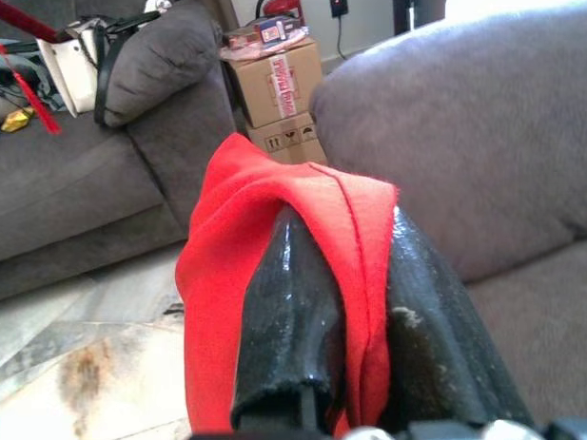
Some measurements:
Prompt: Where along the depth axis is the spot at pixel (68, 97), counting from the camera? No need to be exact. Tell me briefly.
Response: 87cm from the camera.

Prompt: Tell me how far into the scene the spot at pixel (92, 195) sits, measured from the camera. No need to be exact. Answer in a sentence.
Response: I'd say 83cm.

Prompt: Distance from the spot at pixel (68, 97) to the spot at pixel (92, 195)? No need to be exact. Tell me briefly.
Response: Close to 24cm.

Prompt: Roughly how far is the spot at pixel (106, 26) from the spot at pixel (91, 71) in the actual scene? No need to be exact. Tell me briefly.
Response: Looks like 13cm.

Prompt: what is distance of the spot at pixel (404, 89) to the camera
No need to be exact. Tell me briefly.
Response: Estimated at 33cm.

